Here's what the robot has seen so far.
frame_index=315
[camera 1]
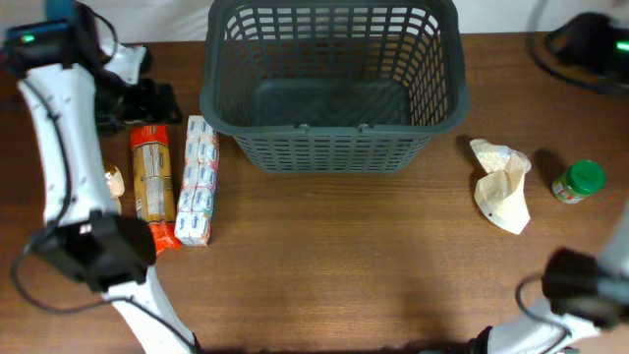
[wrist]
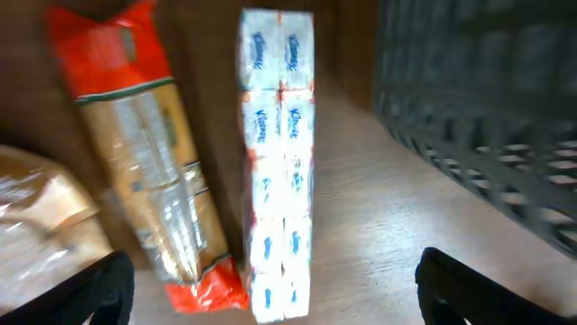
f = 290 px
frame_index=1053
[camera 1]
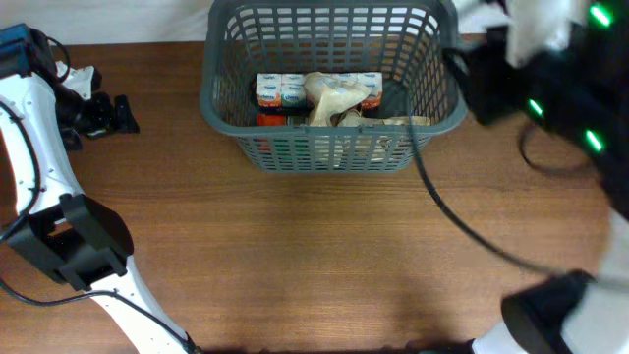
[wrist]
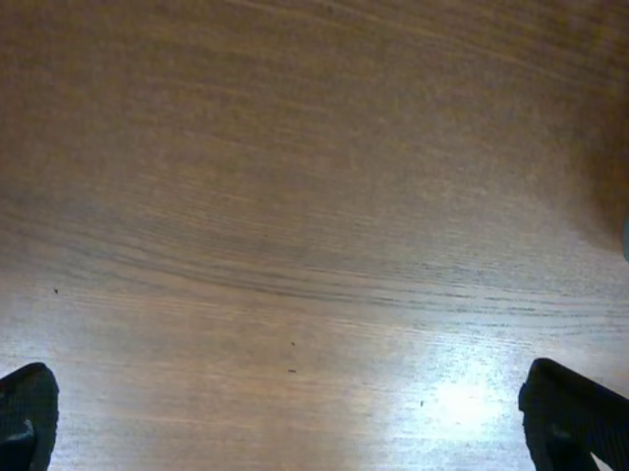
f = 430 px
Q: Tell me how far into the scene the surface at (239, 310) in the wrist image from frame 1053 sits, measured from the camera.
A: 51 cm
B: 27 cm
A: B
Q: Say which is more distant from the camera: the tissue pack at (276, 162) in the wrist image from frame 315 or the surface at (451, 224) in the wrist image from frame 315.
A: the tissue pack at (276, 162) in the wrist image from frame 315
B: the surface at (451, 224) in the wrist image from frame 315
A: B
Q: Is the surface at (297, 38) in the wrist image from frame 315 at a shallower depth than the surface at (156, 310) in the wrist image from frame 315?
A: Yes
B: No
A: A
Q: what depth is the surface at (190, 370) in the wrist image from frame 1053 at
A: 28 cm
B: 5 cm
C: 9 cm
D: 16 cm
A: A
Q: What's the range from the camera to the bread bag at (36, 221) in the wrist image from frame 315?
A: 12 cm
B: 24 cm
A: B
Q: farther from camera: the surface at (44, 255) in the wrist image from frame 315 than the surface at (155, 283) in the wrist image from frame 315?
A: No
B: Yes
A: A
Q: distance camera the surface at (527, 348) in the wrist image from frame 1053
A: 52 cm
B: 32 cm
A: B
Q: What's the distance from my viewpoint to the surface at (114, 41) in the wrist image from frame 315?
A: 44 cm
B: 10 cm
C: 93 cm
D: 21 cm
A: D
